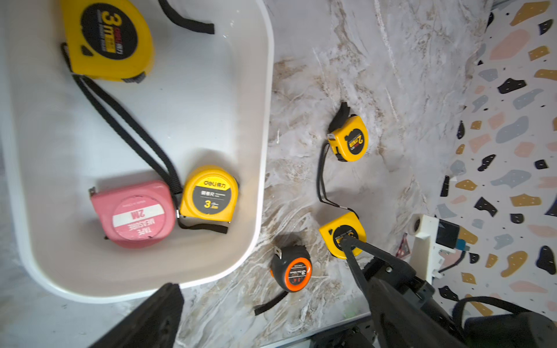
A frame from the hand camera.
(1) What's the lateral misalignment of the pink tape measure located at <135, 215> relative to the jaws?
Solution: Left: 130 millimeters.
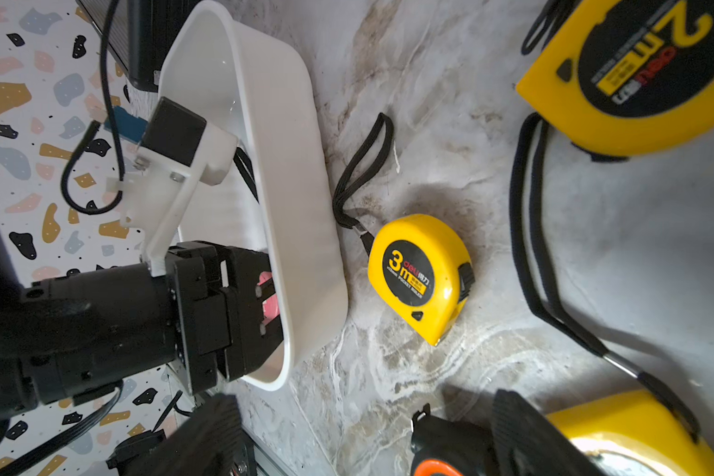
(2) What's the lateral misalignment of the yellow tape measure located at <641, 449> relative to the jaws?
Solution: Right: 96 millimeters.
